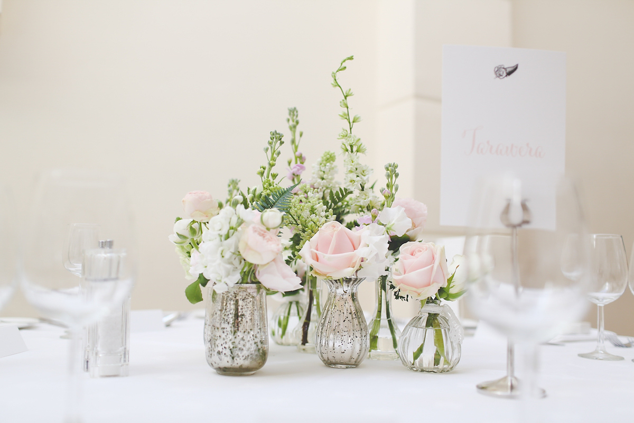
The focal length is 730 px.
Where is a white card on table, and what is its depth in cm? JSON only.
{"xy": [502, 126], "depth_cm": 86.4}
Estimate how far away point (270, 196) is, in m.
0.609
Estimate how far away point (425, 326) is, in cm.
59.3
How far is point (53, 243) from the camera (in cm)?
44.6
